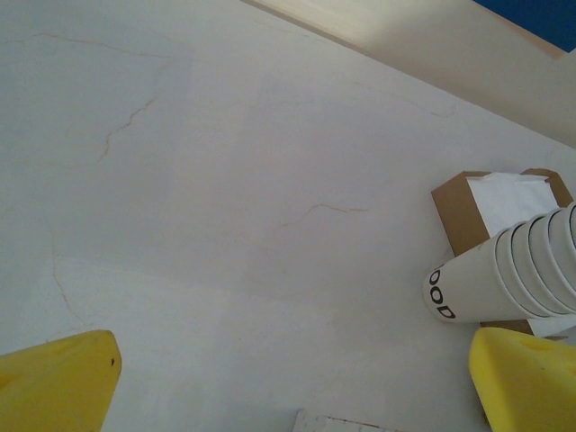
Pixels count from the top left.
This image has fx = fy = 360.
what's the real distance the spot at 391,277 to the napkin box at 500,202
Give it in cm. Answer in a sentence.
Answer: Taking depth into account, the spot at 391,277 and the napkin box at 500,202 are 19.1cm apart.
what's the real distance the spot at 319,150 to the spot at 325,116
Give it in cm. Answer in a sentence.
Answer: Taking depth into account, the spot at 319,150 and the spot at 325,116 are 5.8cm apart.
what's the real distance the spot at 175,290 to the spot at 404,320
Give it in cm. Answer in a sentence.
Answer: Taking depth into account, the spot at 175,290 and the spot at 404,320 are 24.0cm apart.
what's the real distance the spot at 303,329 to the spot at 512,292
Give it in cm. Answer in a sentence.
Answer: Taking depth into account, the spot at 303,329 and the spot at 512,292 are 18.6cm apart.
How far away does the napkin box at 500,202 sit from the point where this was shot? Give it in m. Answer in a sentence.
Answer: Looking through the camera, the napkin box at 500,202 is about 0.455m away.
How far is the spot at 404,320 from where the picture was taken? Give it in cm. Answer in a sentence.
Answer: The camera is separated from the spot at 404,320 by 38.1cm.
